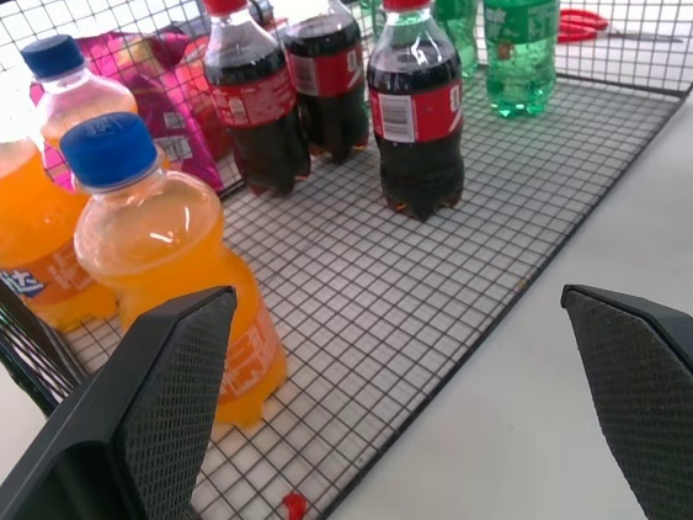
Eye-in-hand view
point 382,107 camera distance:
29.8 centimeters
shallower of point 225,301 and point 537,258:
point 225,301
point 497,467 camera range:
21.1 centimeters
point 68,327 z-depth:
32.2 centimeters
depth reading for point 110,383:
6.5 centimeters
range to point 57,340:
32.2 centimeters
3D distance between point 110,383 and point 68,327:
30.0 centimeters
